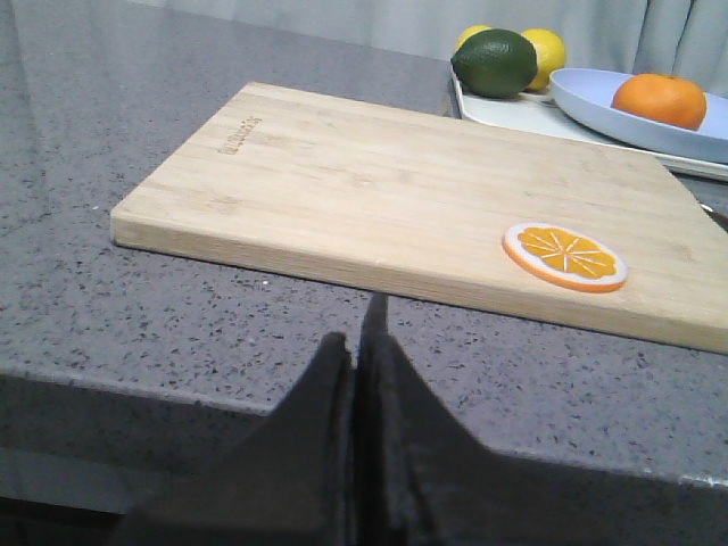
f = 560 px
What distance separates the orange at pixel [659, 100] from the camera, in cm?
about 47.5 centimetres
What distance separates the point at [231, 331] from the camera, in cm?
about 21.4 centimetres
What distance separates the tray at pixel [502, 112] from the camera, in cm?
about 55.0 centimetres
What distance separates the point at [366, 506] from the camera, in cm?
about 9.0 centimetres
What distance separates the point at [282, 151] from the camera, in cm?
about 33.4 centimetres
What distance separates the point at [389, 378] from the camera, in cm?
about 9.7 centimetres
